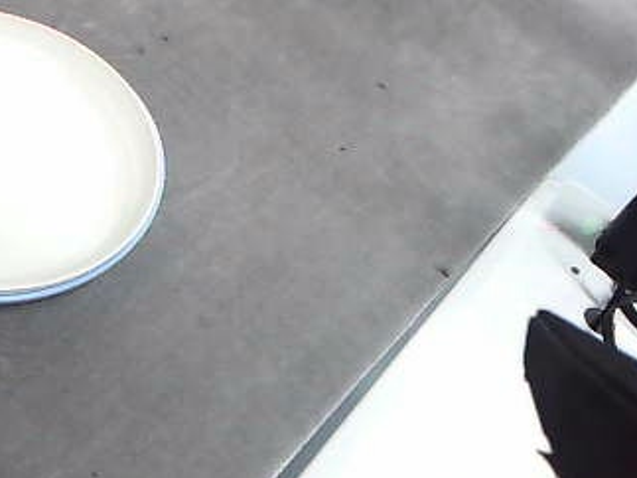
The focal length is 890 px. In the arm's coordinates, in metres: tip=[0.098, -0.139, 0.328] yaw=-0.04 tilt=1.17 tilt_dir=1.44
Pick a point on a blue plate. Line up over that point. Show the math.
Blue plate: pixel (24, 295)
Spot straight below the gripper: below the image
Offset right in the image ≈ -0.030 m
Offset up in the image ≈ 0.208 m
Image right, in the arm's axes = (cos(yaw), sin(yaw)) = (cos(-0.04), sin(-0.04)) = (0.999, -0.040)
Image up, in the arm's axes = (-sin(yaw), cos(yaw)) = (0.040, 0.999)
Move = offset right × image right + offset up × image up = -0.030 × (0.999, -0.040) + 0.208 × (0.040, 0.999) = (-0.022, 0.209) m
New position = tip + move = (0.098, -0.139) + (-0.022, 0.209) = (0.076, 0.070) m
Length of the move = √((-0.022)² + 0.209²) = 0.210 m
Lined up before moving (within 0.02 m)? 0.210 ≥ 0.02, so no
